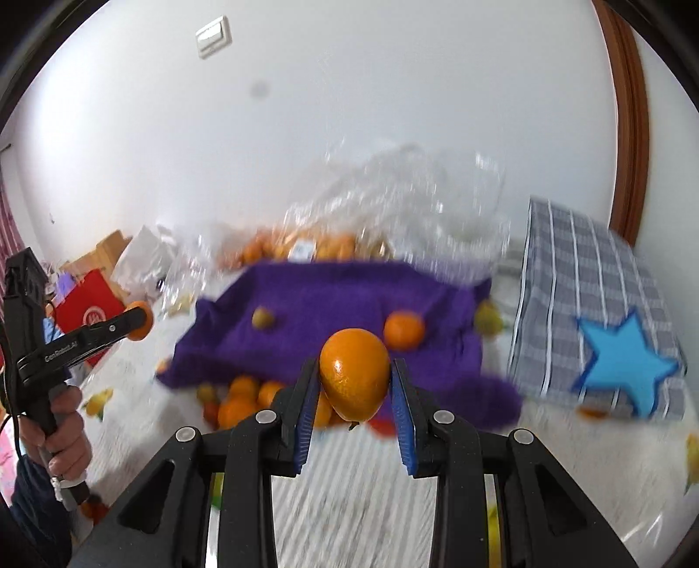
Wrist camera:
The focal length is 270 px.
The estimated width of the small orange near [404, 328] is 4.2 cm.
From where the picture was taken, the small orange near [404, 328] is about 26.1 cm away.
